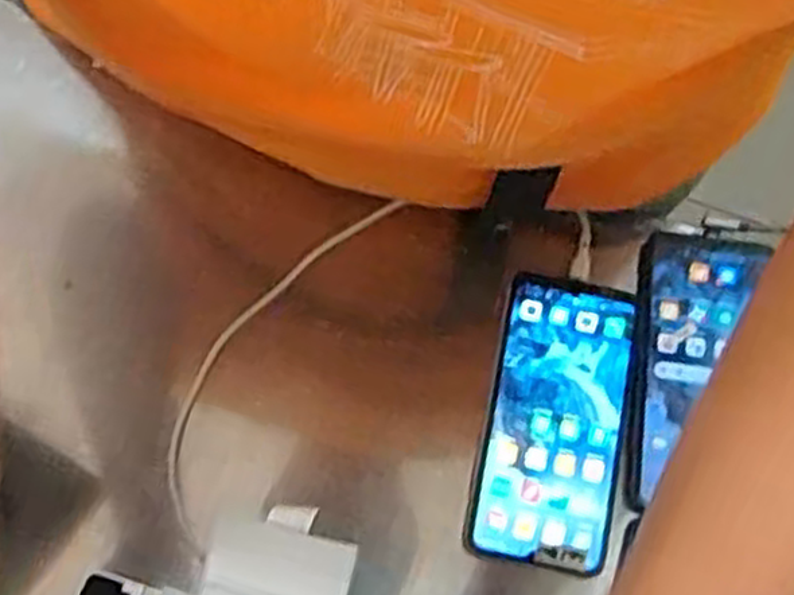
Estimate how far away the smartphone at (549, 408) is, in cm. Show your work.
Opposite edges: (581, 282), (531, 564)
Physical span parallel to the image plane ≈ 15.8 cm
Apparent span = √((581 - 531)² + (564 - 282)²) = 286 px
Focal length ≈ 980 px
Depth = focal length × physical span / apparent span = 980 × 15.8 / 286 = 54.1 cm
